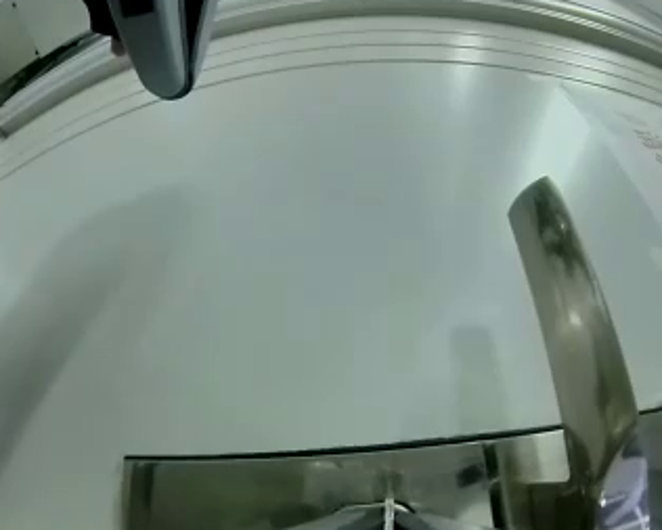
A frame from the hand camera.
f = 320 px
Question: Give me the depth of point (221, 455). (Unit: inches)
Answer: Maybe 5.3 in.

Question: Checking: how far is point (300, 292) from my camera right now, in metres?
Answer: Depth: 0.186 m.

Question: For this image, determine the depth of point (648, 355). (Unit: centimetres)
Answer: It's 12.5 cm away.

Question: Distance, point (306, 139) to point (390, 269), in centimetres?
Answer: The distance is about 16.1 cm.

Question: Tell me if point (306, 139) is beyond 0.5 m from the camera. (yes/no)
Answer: No.

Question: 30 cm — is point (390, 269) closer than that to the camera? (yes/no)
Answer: Yes.

